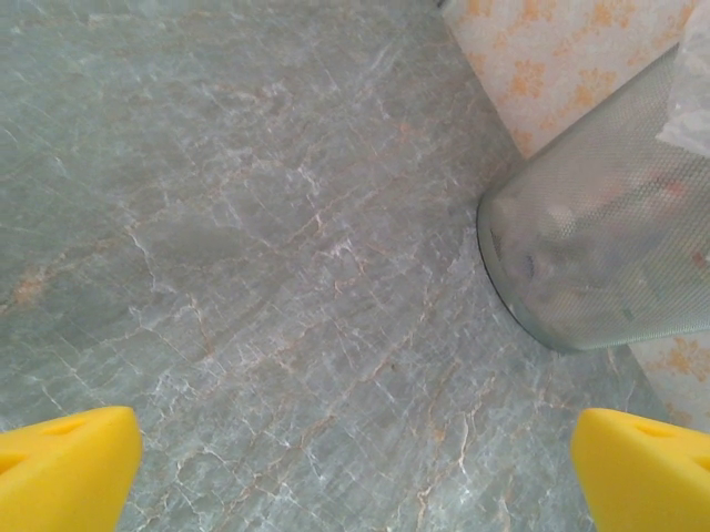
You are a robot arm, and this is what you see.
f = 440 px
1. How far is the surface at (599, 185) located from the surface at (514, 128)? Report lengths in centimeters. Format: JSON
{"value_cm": 32.5}
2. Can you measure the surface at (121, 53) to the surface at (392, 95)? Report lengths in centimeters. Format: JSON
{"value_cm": 26.8}
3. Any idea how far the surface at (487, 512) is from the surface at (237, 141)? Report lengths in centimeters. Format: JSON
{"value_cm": 34.5}
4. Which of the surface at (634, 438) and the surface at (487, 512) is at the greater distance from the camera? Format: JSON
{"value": "surface at (487, 512)"}
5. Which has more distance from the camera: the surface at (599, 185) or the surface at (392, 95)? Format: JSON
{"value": "surface at (392, 95)"}
